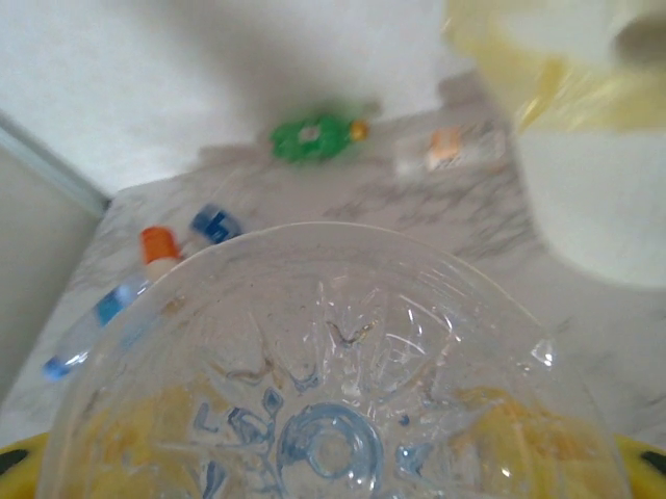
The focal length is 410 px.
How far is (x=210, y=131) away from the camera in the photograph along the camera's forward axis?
71.5 centimetres

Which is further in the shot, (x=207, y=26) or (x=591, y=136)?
(x=207, y=26)

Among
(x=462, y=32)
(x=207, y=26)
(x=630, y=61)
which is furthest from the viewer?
(x=207, y=26)

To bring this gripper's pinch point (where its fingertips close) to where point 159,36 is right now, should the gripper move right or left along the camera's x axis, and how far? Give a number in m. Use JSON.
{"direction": "left", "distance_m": 0.244}

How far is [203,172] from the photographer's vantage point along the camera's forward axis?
0.793m

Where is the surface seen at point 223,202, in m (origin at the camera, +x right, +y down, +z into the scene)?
(-0.191, -0.089, 0.713)

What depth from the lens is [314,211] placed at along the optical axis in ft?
1.970

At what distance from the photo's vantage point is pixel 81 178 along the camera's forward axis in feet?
2.925

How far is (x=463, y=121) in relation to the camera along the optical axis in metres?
0.570

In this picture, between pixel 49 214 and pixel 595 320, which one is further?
pixel 49 214

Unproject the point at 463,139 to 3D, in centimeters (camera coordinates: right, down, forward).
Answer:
(15.3, -13.2, 47.7)

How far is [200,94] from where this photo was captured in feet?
2.121

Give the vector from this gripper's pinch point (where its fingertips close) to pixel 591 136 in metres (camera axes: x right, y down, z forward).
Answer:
(0.150, -0.104, 0.143)

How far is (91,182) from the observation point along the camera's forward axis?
2.952 ft

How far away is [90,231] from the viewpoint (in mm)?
925

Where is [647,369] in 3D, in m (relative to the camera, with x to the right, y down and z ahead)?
(0.257, 0.095, 0.331)

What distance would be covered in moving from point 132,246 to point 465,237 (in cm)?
60.1

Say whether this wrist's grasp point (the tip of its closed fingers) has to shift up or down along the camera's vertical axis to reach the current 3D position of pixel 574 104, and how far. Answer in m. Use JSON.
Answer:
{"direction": "up", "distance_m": 0.117}

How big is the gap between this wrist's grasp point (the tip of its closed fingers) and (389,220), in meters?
0.451

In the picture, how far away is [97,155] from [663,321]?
0.923 m

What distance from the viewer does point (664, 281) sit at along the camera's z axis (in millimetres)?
344

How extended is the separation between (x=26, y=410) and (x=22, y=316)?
21.7 centimetres

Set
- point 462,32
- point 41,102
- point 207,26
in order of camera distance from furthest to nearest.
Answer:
point 41,102
point 207,26
point 462,32

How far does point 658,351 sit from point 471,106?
1.263ft

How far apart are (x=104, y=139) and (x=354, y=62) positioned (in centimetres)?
51.0

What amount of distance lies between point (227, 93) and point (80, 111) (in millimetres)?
294

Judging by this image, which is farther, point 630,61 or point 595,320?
point 595,320
